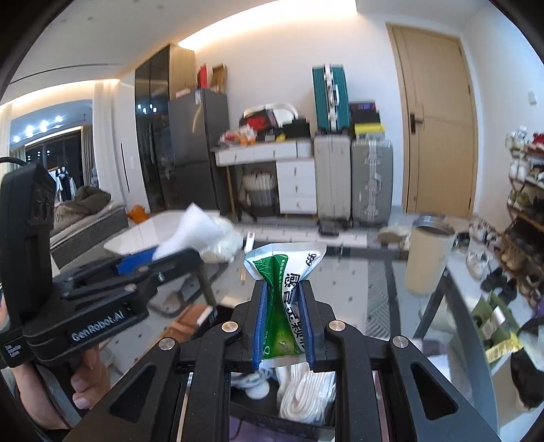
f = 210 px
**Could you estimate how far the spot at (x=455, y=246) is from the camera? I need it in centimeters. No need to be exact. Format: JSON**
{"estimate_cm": 115}

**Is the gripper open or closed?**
The gripper is closed, with its jaws holding a crumpled wrapper.

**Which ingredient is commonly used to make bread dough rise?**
Yeast

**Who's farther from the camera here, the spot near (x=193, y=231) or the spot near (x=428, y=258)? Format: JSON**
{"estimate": "spot near (x=428, y=258)"}

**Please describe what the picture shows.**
The picture shows a cluttered room with suitcases, shelves and a tall door, seen from behind black mechanical arms in the foreground.

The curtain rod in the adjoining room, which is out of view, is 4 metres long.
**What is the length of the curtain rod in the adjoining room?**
4 metres

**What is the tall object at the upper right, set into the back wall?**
It is a light brown door with a dark handle.

